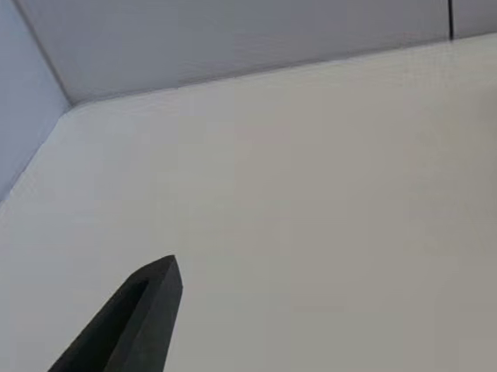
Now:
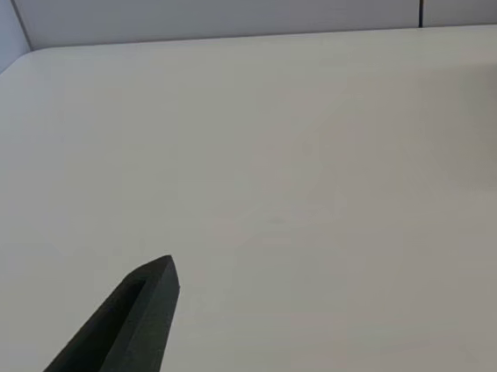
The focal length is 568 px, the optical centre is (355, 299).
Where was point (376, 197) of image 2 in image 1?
[420, 262]
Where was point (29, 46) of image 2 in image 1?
[68, 102]
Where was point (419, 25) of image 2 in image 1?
[451, 36]
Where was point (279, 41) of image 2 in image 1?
[311, 68]
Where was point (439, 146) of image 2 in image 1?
[480, 192]
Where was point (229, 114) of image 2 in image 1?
[269, 166]
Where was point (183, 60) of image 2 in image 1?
[218, 101]
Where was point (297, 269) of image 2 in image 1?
[348, 355]
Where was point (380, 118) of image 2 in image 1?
[418, 160]
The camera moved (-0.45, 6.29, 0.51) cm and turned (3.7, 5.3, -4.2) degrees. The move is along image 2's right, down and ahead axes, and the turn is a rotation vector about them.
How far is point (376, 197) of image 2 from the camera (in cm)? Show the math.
In image 1: (420, 262)
Lens distortion: small
Without the rotation = (420, 262) rotated by (-3.7, -5.3, 4.2) degrees = (368, 302)
Parallax in y = 302 - 197 = 105 px
Pixels from centre = 302 - 299 = 3 px
Depth = (focal length * move down - pixels from centre * move ahead) / parallax = (568 * 6.29 - 3 * 0.51) / 105 = (3572.72 - 1.53) / 105 = 3571.19 / 105 = 34.0 cm
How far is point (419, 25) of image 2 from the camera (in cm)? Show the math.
In image 1: (451, 36)
Lens distortion: small
Without the rotation = (451, 36) rotated by (-3.7, -5.3, 4.2) degrees = (413, 88)
Parallax in y = 88 - 25 = 63 px
Pixels from centre = 88 - 299 = -211 px
Depth = (focal length * move down - pixels from centre * move ahead) / parallax = (568 * 6.29 - (-211) * 0.51) / 63 = (3572.72 - (-107.61)) / 63 = 3680.33 / 63 = 58.4 cm
